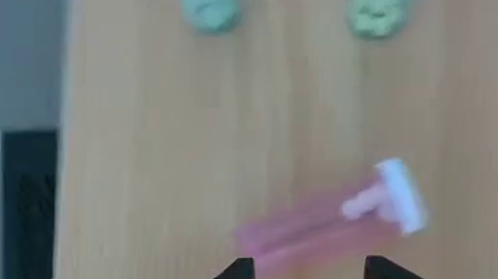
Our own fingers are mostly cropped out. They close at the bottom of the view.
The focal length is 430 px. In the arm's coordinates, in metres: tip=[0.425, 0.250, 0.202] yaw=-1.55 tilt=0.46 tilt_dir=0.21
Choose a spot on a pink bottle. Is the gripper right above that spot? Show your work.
Pink bottle: at (374, 212)
Where the gripper would land: (311, 267)
Gap right in the picture ≈ 0.023 m
Gap up in the picture ≈ 0.021 m
Picture right, in the arm's axes = (cos(yaw), sin(yaw)) = (cos(-1.55), sin(-1.55)) = (0.021, -1.000)
Picture up, in the arm's axes = (-sin(yaw), cos(yaw)) = (1.000, 0.021)
Move = gap right · picture right + gap up · picture up = 0.023 · (0.021, -1.000) + 0.021 · (1.000, 0.021) = (0.021, -0.023) m
Goal = tip + move = (0.425, 0.250) + (0.021, -0.023) = (0.446, 0.227) m
Length of the move = √(0.021² + (-0.023)²) = 0.031 m
Lined up (within 0.02 m)? 0.031 ≥ 0.02, so no
